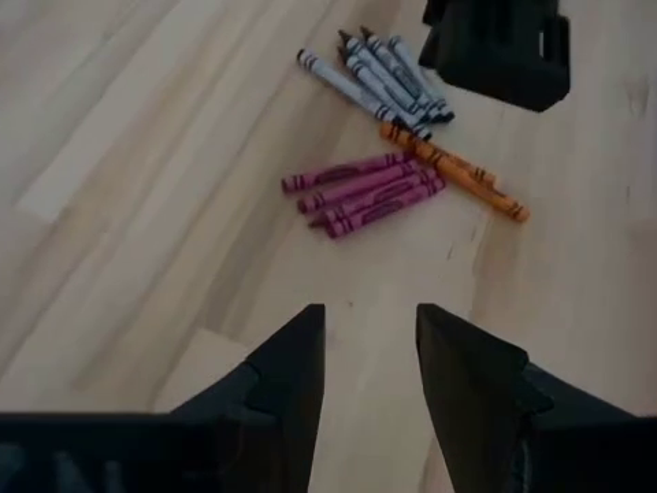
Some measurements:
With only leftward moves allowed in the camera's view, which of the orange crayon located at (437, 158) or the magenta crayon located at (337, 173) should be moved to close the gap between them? the orange crayon
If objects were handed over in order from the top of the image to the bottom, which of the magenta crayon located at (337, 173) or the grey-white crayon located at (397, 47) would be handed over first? the grey-white crayon
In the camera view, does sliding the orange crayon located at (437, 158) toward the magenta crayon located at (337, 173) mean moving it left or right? left
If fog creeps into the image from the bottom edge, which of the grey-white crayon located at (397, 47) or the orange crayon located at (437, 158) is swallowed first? the orange crayon
